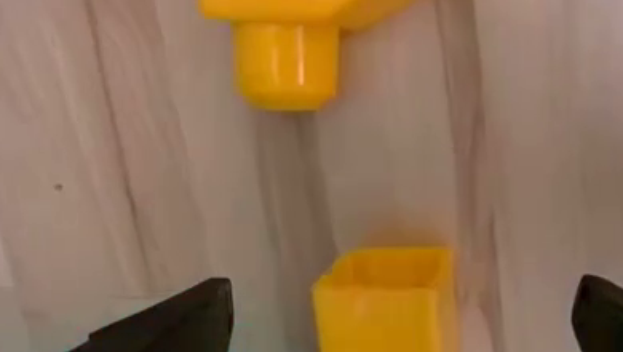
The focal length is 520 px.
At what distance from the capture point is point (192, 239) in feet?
0.589

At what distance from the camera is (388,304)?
0.123 m

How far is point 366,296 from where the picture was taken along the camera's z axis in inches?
4.89

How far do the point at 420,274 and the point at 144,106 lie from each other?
0.106 metres

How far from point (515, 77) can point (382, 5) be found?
39 millimetres

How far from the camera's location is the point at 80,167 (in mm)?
192

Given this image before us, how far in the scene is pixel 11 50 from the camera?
19.4 cm

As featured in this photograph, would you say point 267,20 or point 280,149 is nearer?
point 267,20

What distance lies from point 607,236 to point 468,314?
4.5cm

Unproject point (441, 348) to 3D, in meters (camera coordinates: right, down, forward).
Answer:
(0.032, 0.043, 0.124)

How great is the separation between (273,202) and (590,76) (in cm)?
9.7

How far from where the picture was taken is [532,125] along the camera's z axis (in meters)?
0.132

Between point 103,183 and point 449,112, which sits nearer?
point 449,112

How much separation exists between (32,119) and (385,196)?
0.132 m

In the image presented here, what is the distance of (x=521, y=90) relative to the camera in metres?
0.132

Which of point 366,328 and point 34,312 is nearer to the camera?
point 366,328

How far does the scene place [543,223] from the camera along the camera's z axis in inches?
5.34

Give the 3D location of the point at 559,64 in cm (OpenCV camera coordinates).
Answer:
(6.3, -2.8, 12.7)

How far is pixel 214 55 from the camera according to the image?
6.42 inches

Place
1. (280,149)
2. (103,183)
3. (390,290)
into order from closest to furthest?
1. (390,290)
2. (280,149)
3. (103,183)

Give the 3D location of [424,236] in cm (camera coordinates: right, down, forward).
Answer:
(3.3, 1.8, 14.8)

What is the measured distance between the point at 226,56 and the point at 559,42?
0.310 feet

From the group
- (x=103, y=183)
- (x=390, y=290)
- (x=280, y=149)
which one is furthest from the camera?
(x=103, y=183)
